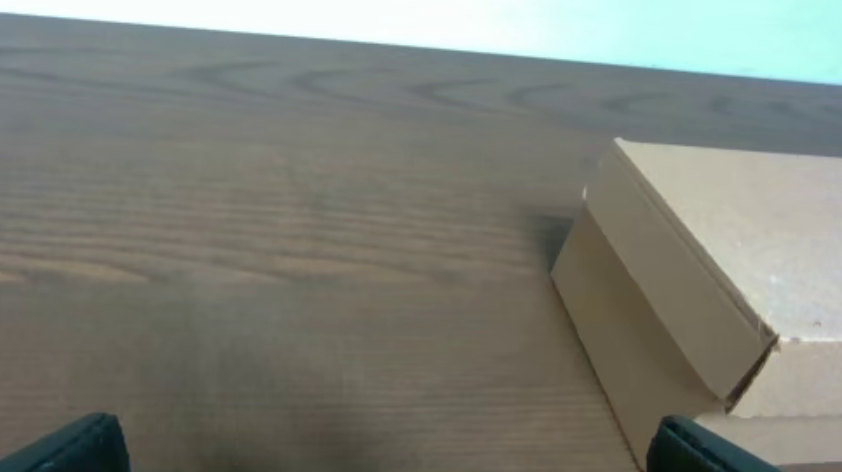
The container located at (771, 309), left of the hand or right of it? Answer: Right.
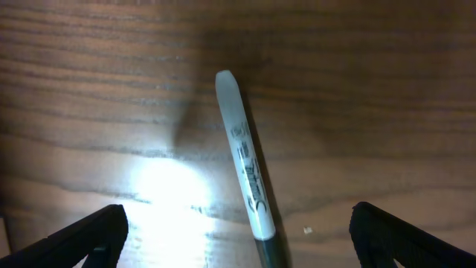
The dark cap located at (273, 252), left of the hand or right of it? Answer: Right.
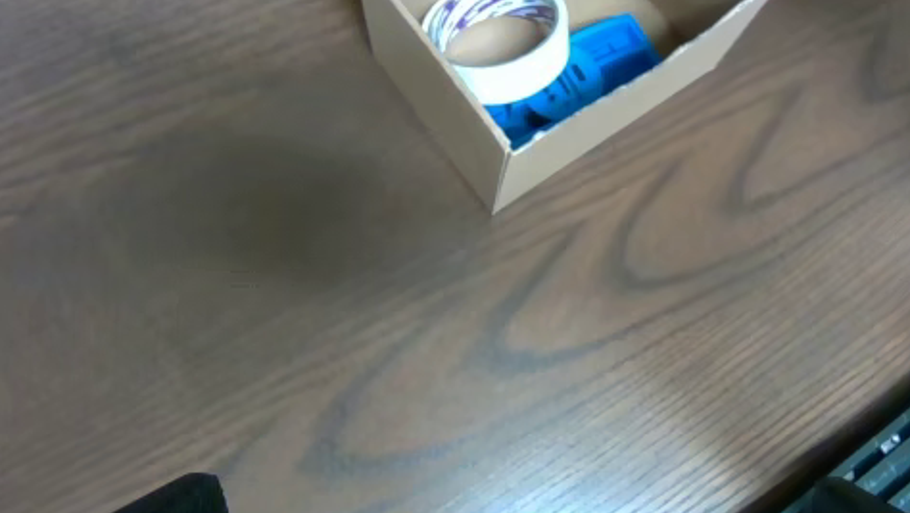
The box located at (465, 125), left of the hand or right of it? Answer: Left.
